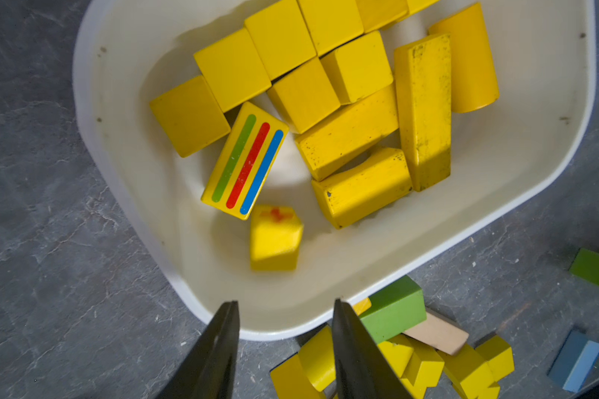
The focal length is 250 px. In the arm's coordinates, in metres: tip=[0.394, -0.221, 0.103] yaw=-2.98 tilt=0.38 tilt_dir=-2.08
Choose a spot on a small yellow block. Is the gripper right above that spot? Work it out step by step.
Small yellow block: pixel (275, 240)
Spot straight below the gripper: (261, 250)
Error right in the image ≈ 0.008 m
Error up in the image ≈ 0.007 m
Image right, in the arm's axes = (cos(yaw), sin(yaw)) = (cos(-2.98), sin(-2.98)) = (-0.987, -0.161)
Image up, in the arm's axes = (-sin(yaw), cos(yaw)) = (0.161, -0.987)
Move = error right × image right + error up × image up = 0.008 × (-0.987, -0.161) + 0.007 × (0.161, -0.987) = (-0.007, -0.008) m
Target = tip + move = (0.394, -0.221) + (-0.007, -0.008) = (0.387, -0.229) m
Length of the move = √((-0.007)² + (-0.008)²) = 0.011 m
Lined up (within 0.02 m)? 0.011 < 0.02, so yes
